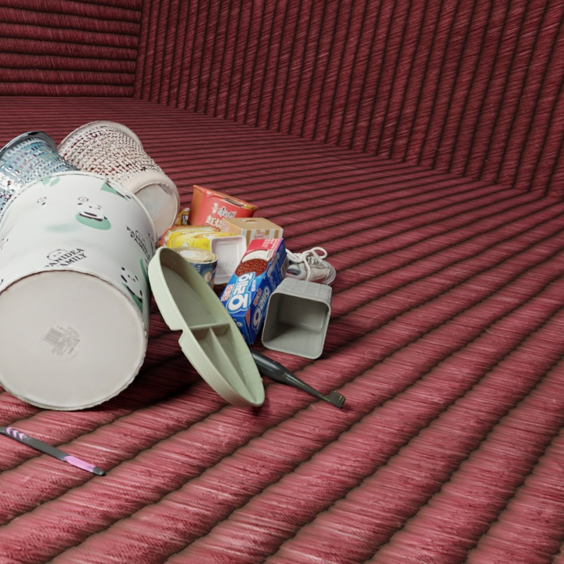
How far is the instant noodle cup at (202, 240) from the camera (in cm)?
118.5
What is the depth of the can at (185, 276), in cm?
109.4
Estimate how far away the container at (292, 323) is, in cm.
108.4
